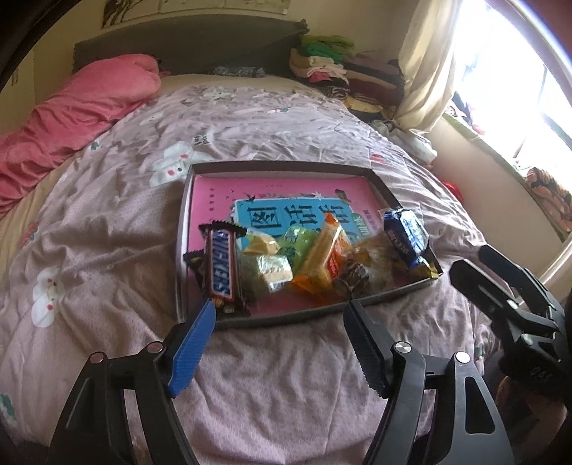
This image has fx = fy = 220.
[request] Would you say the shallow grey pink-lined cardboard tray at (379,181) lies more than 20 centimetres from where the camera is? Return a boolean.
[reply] true
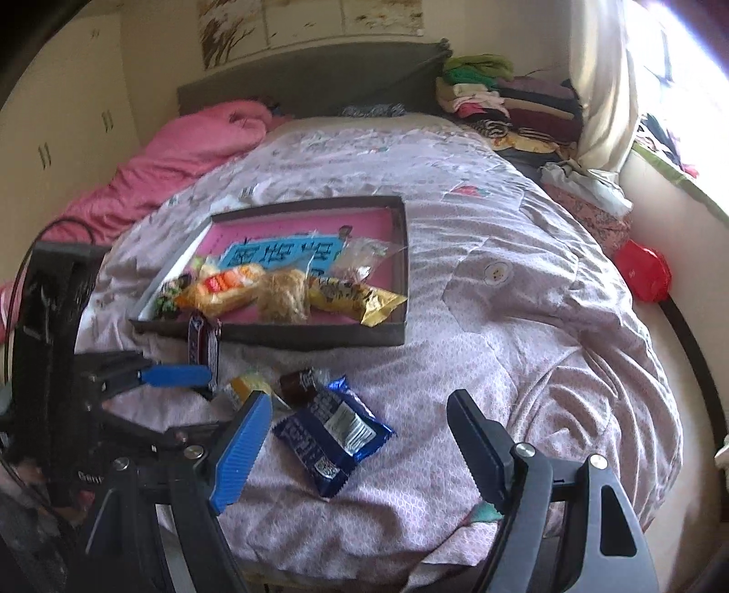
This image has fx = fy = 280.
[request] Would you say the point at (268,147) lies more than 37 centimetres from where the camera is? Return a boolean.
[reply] true
